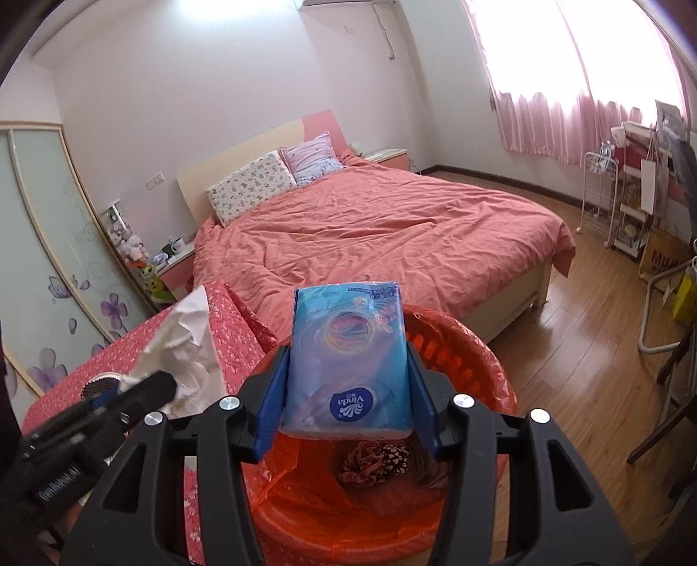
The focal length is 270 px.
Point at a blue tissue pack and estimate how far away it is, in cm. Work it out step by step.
Position in the image: (349, 348)
Endpoints: (289, 361), (406, 361)
Span in pixels = 406 - 289 = 117 px
Real span ~ 4.6 cm
Depth = focal length * real span / span in pixels = 270 * 4.6 / 117 = 10.6 cm
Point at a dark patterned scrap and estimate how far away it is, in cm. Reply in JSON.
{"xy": [375, 462], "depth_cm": 34.4}
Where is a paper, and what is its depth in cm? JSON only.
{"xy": [187, 344], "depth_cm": 11.9}
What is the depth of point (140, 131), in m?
1.438
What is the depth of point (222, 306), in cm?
43.1
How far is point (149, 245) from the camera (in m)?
1.872
